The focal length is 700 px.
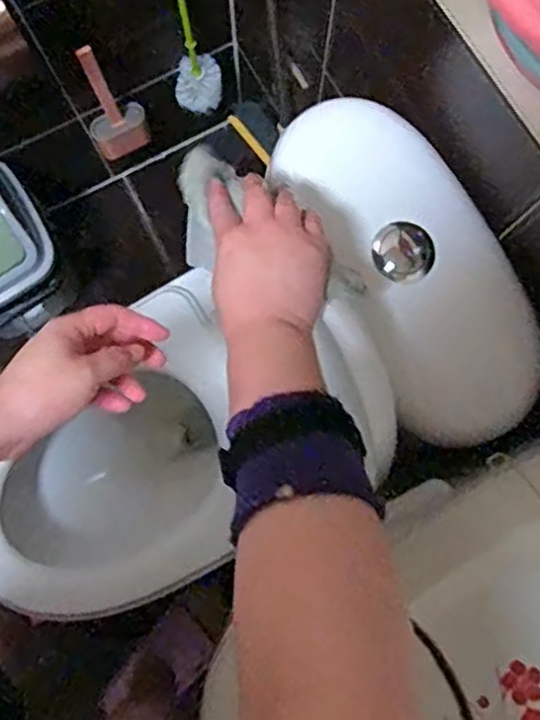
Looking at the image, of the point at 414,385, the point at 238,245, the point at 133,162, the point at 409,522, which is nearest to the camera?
the point at 238,245

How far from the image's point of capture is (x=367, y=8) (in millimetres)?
679

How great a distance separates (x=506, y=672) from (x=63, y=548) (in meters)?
0.603

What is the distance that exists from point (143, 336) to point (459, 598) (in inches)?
11.17

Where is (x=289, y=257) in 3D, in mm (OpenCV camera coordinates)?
(13, -71, 472)

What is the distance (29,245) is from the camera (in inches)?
41.40

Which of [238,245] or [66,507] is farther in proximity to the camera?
[66,507]

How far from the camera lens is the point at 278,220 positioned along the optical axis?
0.497m

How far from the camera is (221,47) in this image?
107.2 cm

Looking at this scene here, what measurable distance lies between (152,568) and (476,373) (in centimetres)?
51.3

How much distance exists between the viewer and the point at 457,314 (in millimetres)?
631

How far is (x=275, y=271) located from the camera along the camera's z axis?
469 millimetres

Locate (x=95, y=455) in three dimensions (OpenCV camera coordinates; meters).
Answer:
(-0.240, 0.126, 0.985)

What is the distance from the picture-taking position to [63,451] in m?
0.985

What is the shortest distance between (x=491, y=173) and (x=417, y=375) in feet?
0.687

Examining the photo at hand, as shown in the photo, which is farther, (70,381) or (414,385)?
(414,385)

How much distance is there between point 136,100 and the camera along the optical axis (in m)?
1.118

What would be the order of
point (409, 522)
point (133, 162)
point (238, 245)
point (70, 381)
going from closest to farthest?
1. point (70, 381)
2. point (238, 245)
3. point (409, 522)
4. point (133, 162)

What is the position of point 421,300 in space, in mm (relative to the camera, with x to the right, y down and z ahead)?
(134, -55, 629)

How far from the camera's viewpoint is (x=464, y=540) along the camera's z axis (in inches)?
20.73

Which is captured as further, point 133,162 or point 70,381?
point 133,162

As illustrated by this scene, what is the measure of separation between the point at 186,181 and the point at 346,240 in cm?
15.4

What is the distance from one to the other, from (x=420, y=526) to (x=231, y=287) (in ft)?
0.728
